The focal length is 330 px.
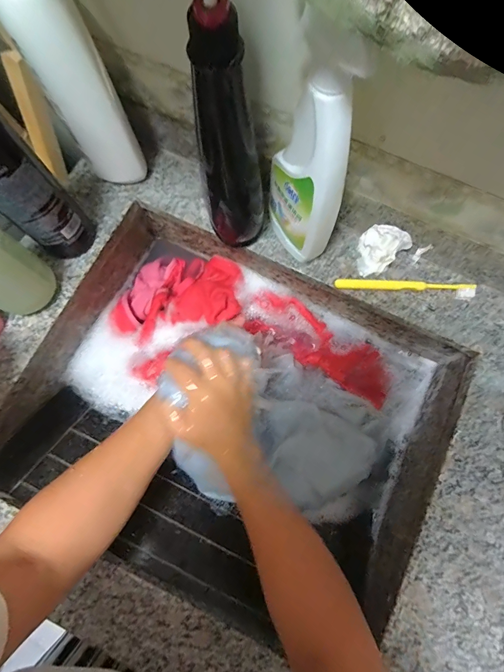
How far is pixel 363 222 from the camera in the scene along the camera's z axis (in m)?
0.425

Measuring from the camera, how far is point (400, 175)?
1.123ft

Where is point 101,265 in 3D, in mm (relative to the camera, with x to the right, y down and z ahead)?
(-203, -95, 459)

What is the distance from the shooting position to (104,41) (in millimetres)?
358

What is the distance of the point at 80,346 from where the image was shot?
49.3 centimetres

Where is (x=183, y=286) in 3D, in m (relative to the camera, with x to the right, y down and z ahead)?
(-0.106, -0.076, 0.520)

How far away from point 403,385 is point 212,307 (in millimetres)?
321

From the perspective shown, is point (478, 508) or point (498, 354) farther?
point (498, 354)

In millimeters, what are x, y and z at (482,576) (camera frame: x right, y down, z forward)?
(250, 260, 334)

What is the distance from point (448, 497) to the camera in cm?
35.4

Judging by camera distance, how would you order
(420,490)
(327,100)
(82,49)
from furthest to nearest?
(420,490)
(82,49)
(327,100)

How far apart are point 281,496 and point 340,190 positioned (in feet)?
1.031

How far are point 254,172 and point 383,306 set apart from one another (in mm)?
224

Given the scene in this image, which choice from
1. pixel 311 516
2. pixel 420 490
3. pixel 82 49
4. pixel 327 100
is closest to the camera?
pixel 327 100

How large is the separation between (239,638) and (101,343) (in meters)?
0.405

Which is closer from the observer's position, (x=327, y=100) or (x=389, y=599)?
(x=327, y=100)

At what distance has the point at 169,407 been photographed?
35.0 centimetres

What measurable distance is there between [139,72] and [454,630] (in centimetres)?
69.7

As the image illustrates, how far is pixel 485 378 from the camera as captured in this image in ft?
1.276

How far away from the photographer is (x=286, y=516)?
327 mm

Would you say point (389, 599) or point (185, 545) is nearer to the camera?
point (389, 599)

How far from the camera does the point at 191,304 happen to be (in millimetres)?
506

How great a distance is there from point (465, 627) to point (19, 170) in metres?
0.635
